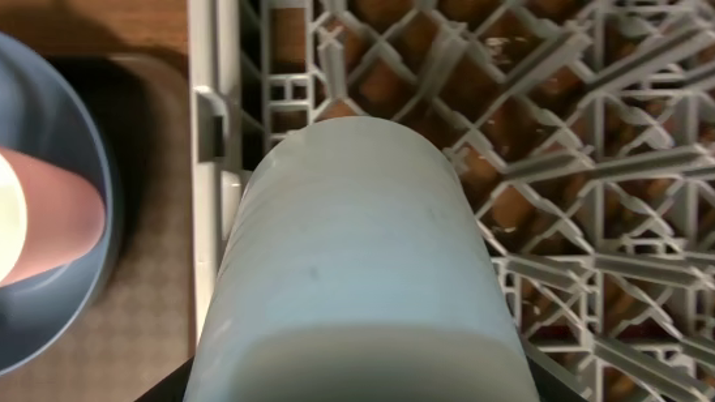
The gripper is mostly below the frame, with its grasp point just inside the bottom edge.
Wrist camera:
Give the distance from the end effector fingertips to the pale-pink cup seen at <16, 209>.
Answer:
18 cm
